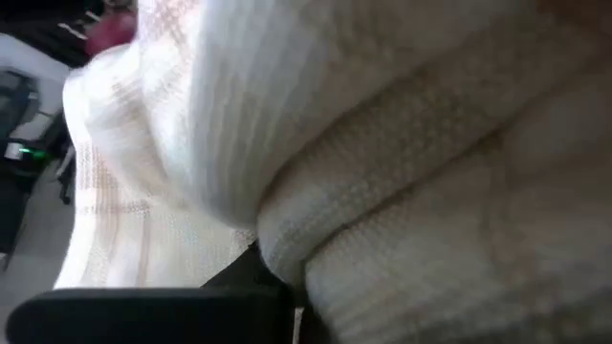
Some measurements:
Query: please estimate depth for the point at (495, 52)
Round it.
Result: 0.05 m
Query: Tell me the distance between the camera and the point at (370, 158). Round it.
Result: 0.06 m
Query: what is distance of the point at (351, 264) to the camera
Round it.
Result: 0.06 m
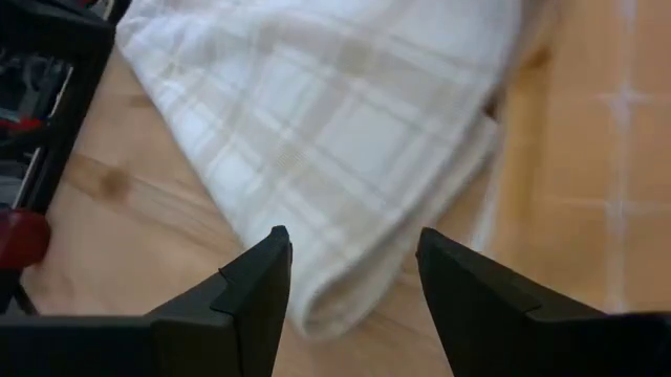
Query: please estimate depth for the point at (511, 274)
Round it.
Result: 0.07 m
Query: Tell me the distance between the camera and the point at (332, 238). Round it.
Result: 0.20 m
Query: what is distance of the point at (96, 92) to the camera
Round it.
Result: 0.52 m
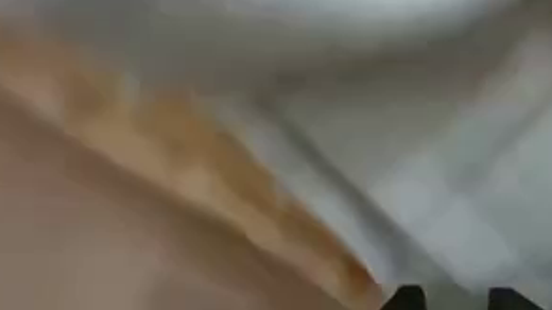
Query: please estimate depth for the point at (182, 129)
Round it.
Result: 0.15 m
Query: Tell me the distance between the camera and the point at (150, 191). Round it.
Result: 0.14 m
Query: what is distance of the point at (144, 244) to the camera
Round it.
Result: 0.14 m
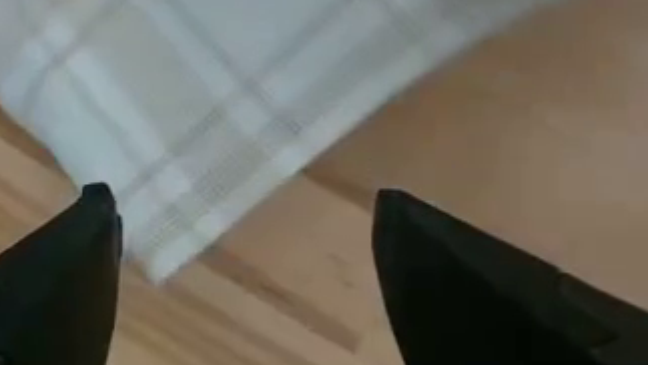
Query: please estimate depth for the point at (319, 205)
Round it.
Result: 0.21 m
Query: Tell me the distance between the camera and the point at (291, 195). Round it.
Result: 0.21 m
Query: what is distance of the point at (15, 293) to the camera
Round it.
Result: 0.07 m
